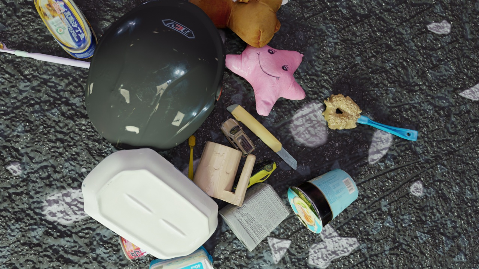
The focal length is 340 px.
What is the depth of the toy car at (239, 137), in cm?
74.2
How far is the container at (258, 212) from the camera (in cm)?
71.5
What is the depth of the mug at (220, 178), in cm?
69.4
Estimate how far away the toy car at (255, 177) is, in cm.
73.9
